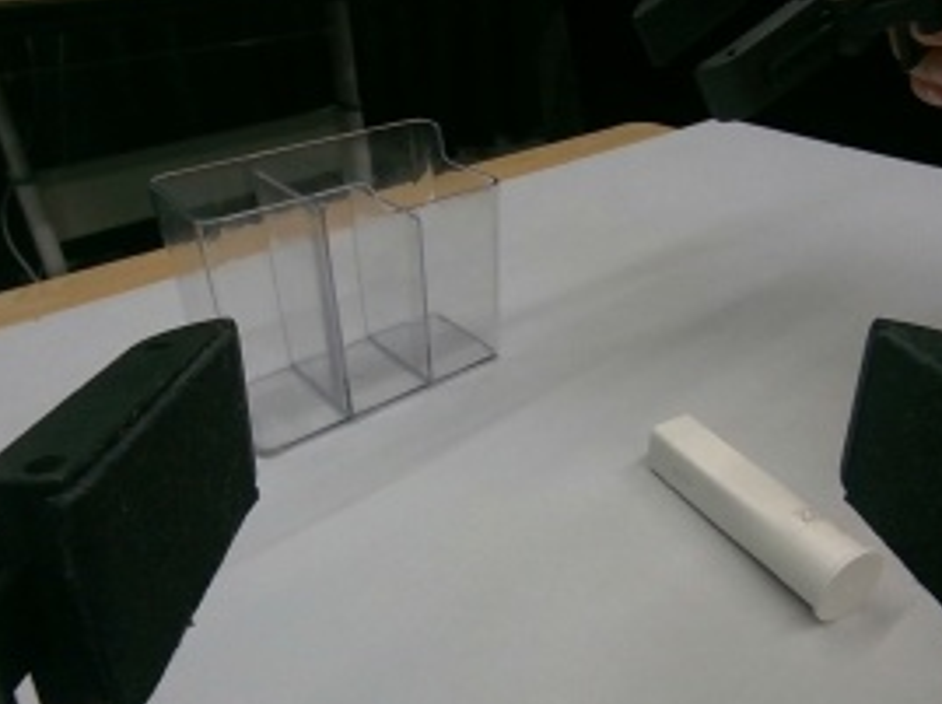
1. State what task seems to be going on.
Picking up the white object, perhaps to put it in the organizer
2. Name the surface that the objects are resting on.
A white-covered table
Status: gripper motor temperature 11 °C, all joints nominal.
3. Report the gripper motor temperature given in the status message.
11 °C
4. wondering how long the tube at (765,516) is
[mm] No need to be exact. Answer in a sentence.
At its longest, the tube at (765,516) measures roughly 91 millimeters.
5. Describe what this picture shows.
Two dark gripper jaws frame a clear plastic organizer with three compartments and a white stick-like object with a round end, with another dark device and part of a hand at the top right.
